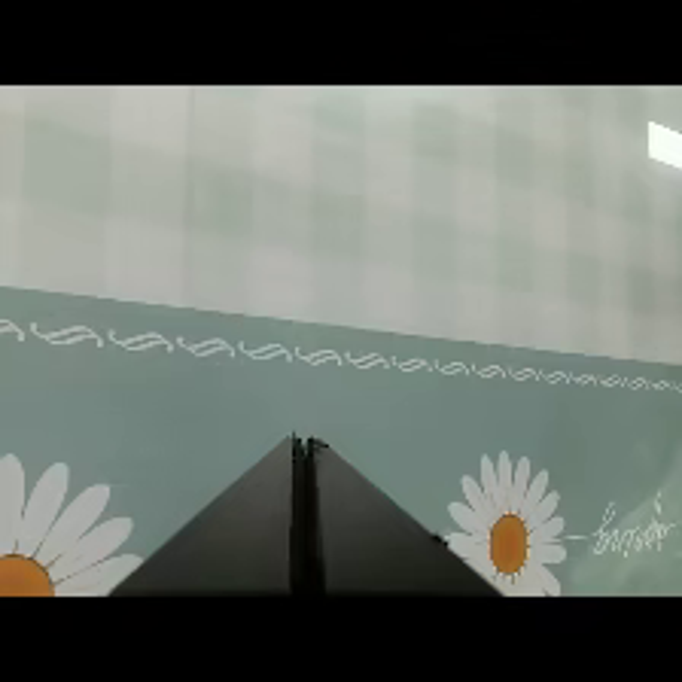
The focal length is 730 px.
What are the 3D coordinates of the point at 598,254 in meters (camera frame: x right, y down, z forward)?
(0.214, -0.076, 0.559)

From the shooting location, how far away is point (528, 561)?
0.49 m

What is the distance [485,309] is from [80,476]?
0.28 m

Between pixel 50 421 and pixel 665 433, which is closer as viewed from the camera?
pixel 50 421

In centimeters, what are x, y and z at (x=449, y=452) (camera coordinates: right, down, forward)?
(8.2, 6.2, 45.9)

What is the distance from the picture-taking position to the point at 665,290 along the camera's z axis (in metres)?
0.61

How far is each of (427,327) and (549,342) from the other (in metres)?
0.12

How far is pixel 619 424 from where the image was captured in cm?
56.1

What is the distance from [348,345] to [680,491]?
35.2cm

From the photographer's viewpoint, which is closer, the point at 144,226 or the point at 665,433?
the point at 144,226

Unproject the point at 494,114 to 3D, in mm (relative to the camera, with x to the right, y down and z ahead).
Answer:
(121, -164, 502)

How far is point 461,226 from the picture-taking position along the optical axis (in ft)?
1.56

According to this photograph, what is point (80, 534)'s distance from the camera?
32.1 centimetres

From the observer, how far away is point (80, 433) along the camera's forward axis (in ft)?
1.07

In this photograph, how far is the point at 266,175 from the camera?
1.294ft

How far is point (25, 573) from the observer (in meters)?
0.31

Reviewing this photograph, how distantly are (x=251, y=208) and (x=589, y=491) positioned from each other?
1.077 feet

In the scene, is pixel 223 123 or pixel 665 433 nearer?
pixel 223 123

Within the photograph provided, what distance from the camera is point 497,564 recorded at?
47.3 cm

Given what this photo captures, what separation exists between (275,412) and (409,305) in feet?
0.38
